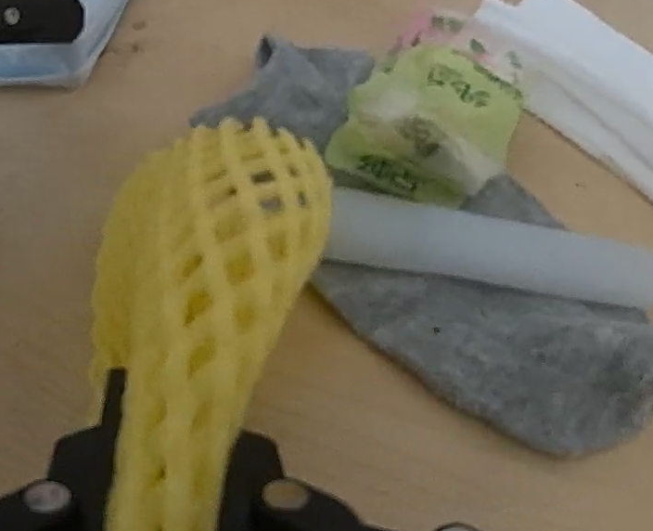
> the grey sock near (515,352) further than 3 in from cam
Yes.
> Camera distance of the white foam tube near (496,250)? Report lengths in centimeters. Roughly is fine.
Estimated at 15 cm.
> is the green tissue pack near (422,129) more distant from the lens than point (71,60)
No.
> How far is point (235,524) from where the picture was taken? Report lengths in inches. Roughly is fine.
Roughly 3 in from the viewpoint.
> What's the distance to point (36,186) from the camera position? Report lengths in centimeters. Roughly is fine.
Its depth is about 17 cm.
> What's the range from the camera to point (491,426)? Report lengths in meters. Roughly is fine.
Its depth is about 0.13 m.
